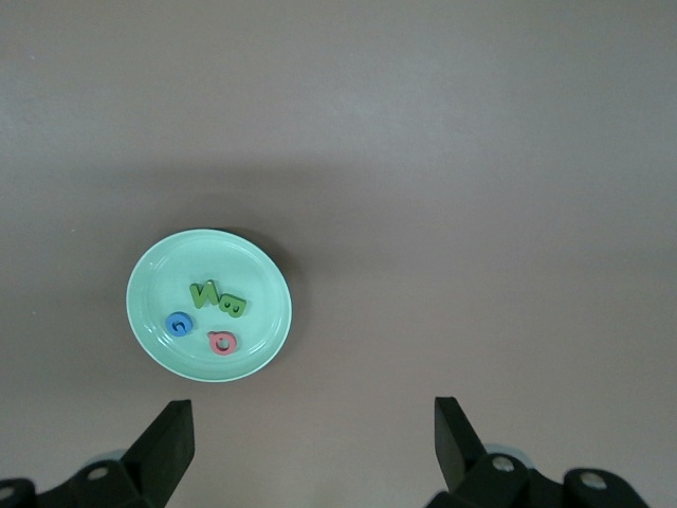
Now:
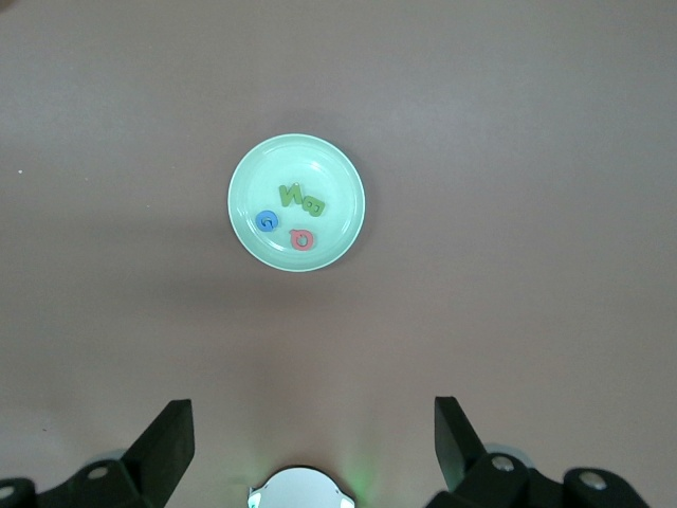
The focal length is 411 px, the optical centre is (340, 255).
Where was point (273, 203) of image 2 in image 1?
[184, 304]
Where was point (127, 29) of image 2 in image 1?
out of view
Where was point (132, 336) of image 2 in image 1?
[37, 461]
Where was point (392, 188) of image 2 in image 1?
[324, 277]
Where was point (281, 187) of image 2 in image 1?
[192, 286]
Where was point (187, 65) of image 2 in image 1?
[55, 150]
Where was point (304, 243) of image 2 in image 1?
[226, 346]
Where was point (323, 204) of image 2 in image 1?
[243, 303]
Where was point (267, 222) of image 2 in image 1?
[178, 326]
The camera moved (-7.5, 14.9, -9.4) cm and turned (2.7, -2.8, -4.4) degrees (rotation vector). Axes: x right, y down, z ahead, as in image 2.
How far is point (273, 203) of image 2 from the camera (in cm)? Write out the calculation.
Match in image 1: (184, 304)
Lens distortion: small
Without the rotation = (184, 304) rotated by (-2.7, 2.8, 4.4) degrees = (202, 311)
Parallax in y = 311 - 203 = 108 px
Pixels from centre = 311 - 255 = 56 px
Depth = (focal length · move down - pixels from centre · move ahead) / parallax = (411 · 14.9 - 56 · (-9.4)) / 108 = (6123.9 - (-526.4)) / 108 = 6650.3 / 108 = 61.6 cm
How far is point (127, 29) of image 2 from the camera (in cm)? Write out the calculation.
Match in image 1: out of view, so can't triangulate
Estimated depth ≈ 56.8 cm
